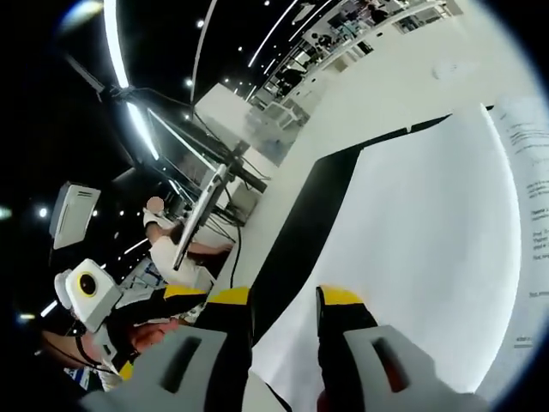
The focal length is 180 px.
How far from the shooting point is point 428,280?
0.076m

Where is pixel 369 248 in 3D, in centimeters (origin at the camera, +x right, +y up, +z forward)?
(7.1, -3.1, 13.1)

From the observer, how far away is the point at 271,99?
13.820 feet

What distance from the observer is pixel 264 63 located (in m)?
3.825

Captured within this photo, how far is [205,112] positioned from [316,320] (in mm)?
4609

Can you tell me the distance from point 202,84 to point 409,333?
5042 millimetres

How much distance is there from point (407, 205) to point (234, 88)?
5.146m

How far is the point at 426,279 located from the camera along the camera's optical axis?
3.03 inches

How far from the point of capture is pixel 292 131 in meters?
3.047

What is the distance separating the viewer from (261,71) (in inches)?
155.67

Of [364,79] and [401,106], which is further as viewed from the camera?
[364,79]

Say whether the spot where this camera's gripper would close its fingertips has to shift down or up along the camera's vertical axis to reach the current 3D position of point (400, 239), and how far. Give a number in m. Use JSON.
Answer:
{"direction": "up", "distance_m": 0.040}

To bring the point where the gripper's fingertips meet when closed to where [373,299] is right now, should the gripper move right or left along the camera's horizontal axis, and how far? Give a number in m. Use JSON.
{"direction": "right", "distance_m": 0.059}

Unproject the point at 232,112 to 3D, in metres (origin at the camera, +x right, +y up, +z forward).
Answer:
(-1.161, 2.352, 3.804)

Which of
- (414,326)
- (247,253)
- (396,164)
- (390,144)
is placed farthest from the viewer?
(247,253)

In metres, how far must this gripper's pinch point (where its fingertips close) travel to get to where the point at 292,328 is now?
0.052

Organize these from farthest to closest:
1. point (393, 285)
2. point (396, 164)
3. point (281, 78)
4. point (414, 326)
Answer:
point (281, 78) > point (396, 164) > point (393, 285) > point (414, 326)

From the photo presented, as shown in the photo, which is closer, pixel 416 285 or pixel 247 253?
pixel 416 285

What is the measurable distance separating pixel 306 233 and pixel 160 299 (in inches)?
7.38

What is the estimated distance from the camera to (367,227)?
14.5 centimetres

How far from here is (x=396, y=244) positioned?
11.1cm

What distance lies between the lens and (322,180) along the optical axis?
25.9cm

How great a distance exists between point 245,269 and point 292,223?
0.403 ft

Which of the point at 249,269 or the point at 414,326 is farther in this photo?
the point at 249,269

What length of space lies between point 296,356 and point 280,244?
15.8cm

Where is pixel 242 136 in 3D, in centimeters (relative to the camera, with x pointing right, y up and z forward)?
(-88.1, 165.4, 381.9)

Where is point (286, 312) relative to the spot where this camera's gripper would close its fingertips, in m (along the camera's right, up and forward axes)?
(0.001, -0.043, 0.038)
